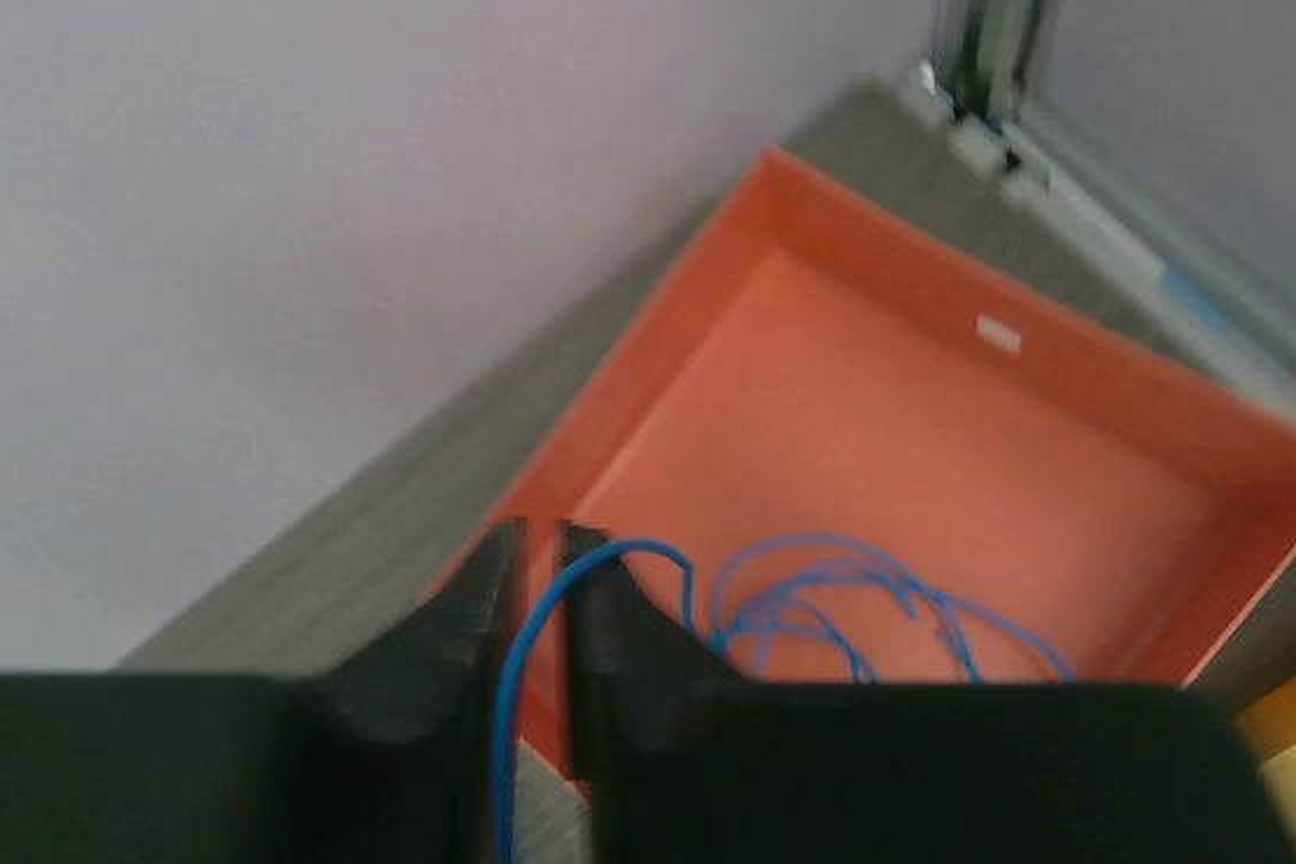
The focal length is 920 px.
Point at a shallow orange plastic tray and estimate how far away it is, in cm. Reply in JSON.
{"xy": [826, 373], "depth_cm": 35.1}
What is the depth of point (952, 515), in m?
0.32
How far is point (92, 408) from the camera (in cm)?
26.4
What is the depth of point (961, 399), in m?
0.33
